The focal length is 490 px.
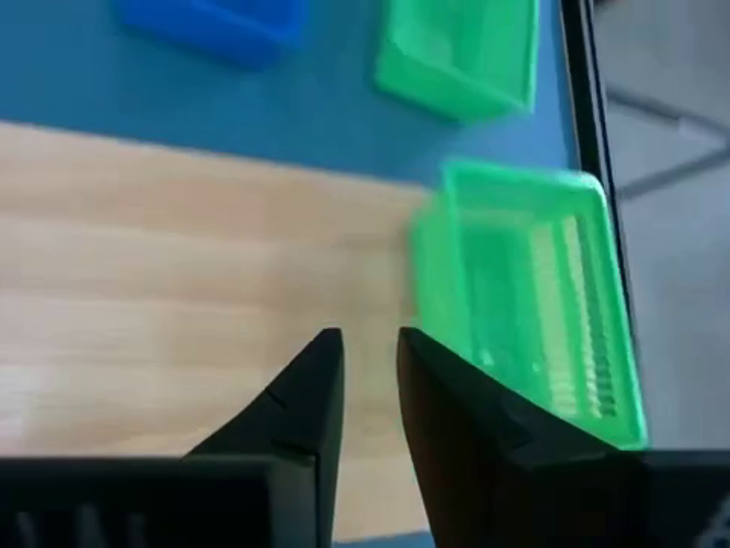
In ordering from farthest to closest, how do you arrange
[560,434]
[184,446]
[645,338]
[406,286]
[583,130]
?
[645,338] > [583,130] > [406,286] > [184,446] > [560,434]

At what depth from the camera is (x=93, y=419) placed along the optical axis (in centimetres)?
20.9

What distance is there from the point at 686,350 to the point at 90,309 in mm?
2114

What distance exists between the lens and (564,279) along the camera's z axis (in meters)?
0.32

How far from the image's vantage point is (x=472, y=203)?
31.2cm

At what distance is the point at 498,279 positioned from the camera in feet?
1.10

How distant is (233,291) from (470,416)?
20.3 centimetres

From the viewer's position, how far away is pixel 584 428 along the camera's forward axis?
0.993 ft

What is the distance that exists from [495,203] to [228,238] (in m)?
0.17

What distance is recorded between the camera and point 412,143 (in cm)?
37.0

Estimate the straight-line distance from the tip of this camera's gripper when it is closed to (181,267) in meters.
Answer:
0.17

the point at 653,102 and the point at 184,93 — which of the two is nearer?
the point at 184,93

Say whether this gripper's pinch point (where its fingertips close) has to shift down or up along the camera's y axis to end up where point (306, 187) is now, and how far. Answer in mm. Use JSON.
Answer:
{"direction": "up", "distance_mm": 69}

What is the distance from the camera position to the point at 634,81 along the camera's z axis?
2.23 meters

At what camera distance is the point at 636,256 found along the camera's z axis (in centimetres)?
189.3

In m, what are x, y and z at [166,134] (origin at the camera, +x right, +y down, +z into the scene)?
(-0.119, -0.083, 0.288)

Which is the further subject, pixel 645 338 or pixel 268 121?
pixel 645 338

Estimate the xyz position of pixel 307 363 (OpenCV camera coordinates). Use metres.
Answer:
(-0.010, 0.016, 0.086)

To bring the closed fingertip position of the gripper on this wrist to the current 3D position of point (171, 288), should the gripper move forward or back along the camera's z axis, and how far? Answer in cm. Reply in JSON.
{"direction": "forward", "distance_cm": 13.0}

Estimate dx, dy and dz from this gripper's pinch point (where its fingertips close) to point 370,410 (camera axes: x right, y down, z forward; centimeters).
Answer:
(-0.1, 5.5, 15.8)

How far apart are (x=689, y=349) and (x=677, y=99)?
3.921 ft

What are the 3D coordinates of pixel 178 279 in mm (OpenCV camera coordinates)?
(-94, 3, 242)

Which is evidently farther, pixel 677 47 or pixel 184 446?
pixel 677 47

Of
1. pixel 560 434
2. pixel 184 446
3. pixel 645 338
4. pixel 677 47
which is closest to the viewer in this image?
pixel 560 434

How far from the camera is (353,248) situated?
288mm

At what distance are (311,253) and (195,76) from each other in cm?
14.0
